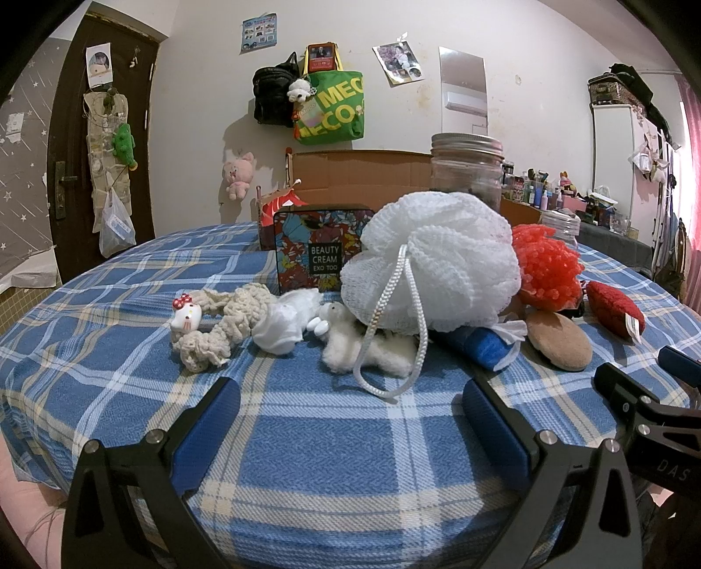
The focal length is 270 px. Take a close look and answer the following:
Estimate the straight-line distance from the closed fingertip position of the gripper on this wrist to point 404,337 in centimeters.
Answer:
3.2

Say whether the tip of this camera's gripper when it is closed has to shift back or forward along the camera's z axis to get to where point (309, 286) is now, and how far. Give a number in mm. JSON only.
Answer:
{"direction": "forward", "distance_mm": 60}

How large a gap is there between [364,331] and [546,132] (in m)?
1.972

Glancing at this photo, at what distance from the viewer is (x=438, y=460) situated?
8.1cm

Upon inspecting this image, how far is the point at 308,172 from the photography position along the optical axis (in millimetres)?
476

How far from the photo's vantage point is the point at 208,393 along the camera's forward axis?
88 millimetres

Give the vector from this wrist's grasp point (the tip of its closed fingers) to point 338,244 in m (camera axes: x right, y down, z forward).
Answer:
(-0.008, -0.075, 0.049)

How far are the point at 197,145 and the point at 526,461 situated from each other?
1.724 m

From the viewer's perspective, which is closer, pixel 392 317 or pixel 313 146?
pixel 392 317

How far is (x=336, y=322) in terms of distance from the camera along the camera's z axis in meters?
0.142

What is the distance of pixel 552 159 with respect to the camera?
121.1cm

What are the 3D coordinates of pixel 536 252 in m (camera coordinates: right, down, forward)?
(0.111, -0.031, 0.131)

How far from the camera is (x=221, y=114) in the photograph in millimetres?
1085

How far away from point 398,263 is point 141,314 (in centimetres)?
19.8

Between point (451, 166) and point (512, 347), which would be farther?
point (451, 166)

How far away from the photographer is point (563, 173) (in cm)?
123.4

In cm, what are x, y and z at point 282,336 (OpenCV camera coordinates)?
(-3.4, 1.6, 13.1)

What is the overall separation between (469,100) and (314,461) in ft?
5.635

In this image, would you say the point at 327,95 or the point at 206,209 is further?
the point at 206,209

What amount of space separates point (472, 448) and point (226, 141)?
161.4 centimetres

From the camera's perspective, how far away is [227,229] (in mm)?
474

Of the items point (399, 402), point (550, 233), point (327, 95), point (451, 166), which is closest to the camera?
point (399, 402)

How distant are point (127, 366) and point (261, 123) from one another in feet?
4.806

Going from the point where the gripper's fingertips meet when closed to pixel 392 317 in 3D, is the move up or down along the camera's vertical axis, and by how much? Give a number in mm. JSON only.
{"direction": "up", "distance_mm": 29}

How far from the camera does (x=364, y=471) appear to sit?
0.258 feet

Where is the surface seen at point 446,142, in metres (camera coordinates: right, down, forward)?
(0.067, -0.114, 0.156)

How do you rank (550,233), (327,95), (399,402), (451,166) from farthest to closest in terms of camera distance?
1. (327,95)
2. (451,166)
3. (550,233)
4. (399,402)
